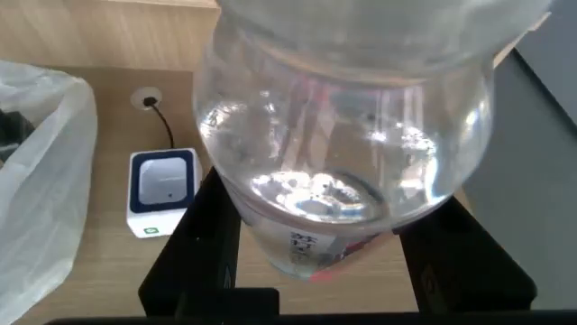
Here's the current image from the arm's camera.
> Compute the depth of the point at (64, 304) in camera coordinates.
Somewhere near 14.4 inches.
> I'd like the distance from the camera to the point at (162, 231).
I'd say 16.9 inches.
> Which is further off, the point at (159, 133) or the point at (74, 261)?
The point at (159, 133) sits farther back.
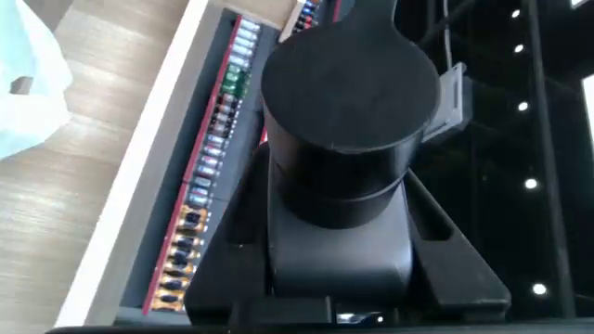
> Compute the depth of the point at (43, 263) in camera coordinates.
Somewhere near 16.4 inches.
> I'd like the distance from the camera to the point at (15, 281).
I'd say 15.8 inches.
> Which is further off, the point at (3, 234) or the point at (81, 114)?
The point at (81, 114) sits farther back.
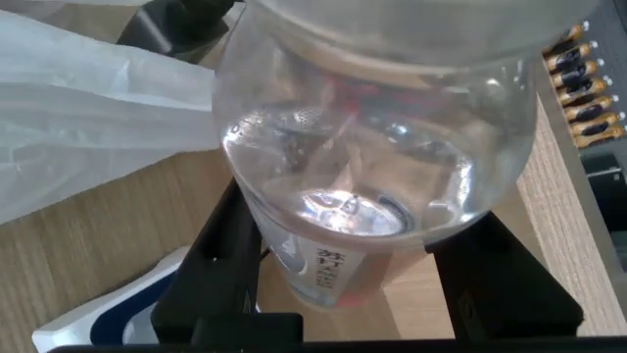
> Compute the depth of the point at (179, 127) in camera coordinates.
Somewhere near 10.2 inches.
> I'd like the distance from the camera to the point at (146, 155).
I'd say 10.3 inches.
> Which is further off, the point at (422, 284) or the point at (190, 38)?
The point at (422, 284) sits farther back.
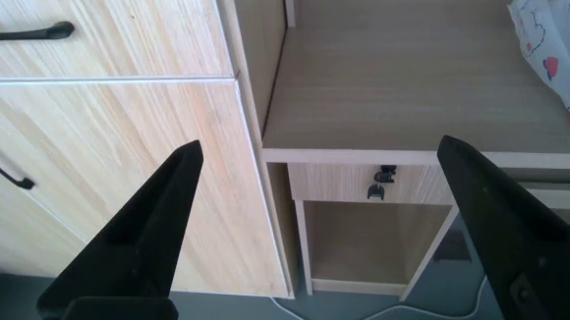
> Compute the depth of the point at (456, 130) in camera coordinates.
Somewhere near 16.3 inches.
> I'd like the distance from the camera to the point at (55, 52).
I'd say 13.3 inches.
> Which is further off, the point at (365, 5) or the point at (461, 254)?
The point at (461, 254) sits farther back.
